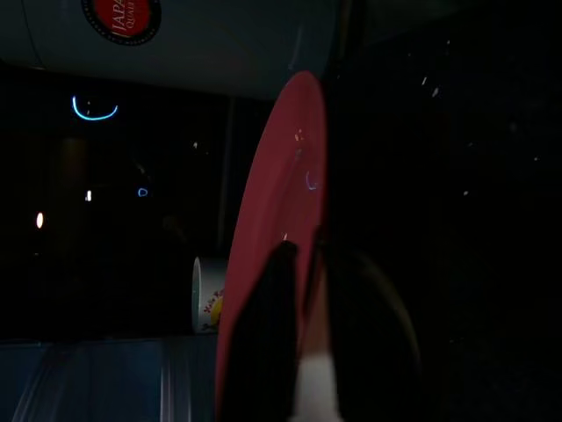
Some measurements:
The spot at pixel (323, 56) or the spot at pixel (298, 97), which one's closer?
the spot at pixel (298, 97)
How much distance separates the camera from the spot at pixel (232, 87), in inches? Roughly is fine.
approx. 12 inches
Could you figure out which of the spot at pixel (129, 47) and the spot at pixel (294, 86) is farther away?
the spot at pixel (129, 47)
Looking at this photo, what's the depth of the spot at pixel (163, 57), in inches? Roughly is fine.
approx. 11 inches
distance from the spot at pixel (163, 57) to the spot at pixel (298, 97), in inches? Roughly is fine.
approx. 5 inches
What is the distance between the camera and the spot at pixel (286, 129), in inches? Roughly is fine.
approx. 9 inches
